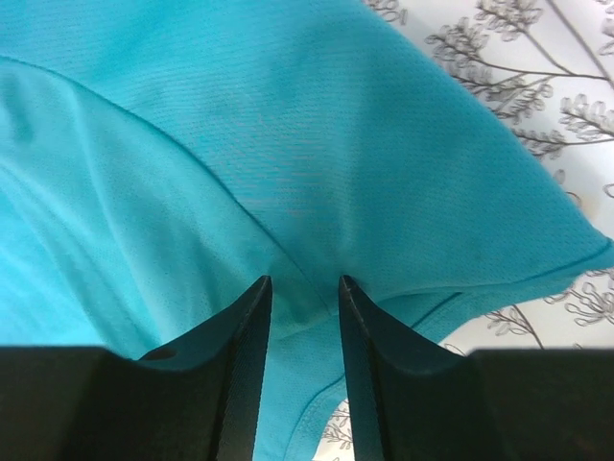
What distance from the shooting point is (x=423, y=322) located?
14.6 centimetres

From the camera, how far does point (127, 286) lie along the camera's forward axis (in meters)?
0.179

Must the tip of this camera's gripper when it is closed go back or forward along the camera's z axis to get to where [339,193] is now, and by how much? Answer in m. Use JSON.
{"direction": "back", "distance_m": 0.018}

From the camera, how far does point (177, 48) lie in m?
0.121

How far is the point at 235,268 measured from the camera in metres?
0.153

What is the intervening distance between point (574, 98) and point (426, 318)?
8.6 centimetres

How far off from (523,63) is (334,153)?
0.059 meters

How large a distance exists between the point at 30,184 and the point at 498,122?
181 mm

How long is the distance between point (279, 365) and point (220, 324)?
9.0 centimetres

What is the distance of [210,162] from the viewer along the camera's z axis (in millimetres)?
137

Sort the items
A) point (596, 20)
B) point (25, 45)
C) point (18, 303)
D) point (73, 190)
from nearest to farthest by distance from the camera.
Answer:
point (596, 20), point (25, 45), point (73, 190), point (18, 303)

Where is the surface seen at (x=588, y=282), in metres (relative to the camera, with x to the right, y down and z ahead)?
(0.095, 0.016, 0.125)

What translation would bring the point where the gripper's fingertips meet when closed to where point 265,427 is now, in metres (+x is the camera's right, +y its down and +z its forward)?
(-0.021, 0.082, 0.048)

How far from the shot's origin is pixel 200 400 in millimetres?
56

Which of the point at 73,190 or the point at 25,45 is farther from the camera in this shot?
the point at 73,190

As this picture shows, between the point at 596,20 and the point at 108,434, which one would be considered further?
the point at 596,20

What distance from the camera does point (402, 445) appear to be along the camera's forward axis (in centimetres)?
6.1

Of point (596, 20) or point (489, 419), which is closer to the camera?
point (489, 419)

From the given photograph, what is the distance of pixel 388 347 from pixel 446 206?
6.2cm

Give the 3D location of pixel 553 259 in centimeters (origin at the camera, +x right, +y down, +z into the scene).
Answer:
(7.7, 0.8, 11.8)

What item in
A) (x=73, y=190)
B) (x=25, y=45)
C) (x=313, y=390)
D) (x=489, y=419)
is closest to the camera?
(x=489, y=419)

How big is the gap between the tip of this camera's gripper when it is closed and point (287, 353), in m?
0.043

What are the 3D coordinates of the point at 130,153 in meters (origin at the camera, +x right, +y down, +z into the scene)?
(-0.066, -0.030, 0.140)

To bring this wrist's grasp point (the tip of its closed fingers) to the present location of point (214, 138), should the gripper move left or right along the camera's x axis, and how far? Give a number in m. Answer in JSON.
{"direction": "left", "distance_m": 0.031}

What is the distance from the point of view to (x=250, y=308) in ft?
0.349

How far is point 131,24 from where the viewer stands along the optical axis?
12.1 cm

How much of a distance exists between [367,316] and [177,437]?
58 mm
